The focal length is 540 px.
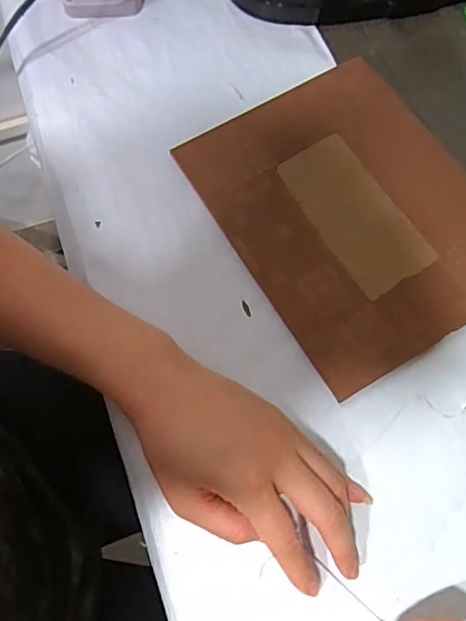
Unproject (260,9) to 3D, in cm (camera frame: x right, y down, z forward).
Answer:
(2.3, -26.6, 46.2)

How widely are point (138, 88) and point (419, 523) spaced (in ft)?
1.284

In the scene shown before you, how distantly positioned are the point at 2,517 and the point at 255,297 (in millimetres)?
229

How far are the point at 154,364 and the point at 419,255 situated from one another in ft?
0.697

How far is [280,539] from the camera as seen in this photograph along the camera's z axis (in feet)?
0.950

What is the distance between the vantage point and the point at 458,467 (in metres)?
0.352

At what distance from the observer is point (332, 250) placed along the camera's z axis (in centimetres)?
39.3

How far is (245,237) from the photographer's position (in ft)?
1.331

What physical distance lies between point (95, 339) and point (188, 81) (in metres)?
0.258

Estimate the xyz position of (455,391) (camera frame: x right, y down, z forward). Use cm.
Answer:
(14.5, 5.3, 36.2)

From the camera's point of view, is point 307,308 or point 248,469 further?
point 307,308

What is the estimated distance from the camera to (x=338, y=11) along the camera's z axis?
0.466 meters

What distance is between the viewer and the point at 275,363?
1.223ft

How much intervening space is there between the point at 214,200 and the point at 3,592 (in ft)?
0.984

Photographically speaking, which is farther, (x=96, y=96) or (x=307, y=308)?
(x=96, y=96)

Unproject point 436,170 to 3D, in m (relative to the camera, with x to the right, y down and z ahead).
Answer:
(0.159, -0.111, 0.425)

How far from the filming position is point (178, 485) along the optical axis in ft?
0.991

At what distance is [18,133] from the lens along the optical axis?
2.711ft

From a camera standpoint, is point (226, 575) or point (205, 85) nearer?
point (226, 575)

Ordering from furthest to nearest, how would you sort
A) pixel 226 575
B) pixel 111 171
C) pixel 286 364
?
pixel 111 171, pixel 286 364, pixel 226 575

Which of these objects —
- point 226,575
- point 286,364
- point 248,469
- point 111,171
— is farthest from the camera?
point 111,171

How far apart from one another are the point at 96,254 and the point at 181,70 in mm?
184

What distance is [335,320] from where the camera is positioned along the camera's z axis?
37.8cm
